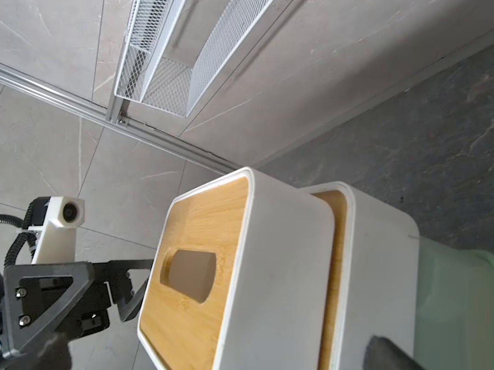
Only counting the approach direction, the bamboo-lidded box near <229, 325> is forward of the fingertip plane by 36 millimeters.
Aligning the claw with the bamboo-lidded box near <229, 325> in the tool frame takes 3 millimeters right and 34 millimeters down.
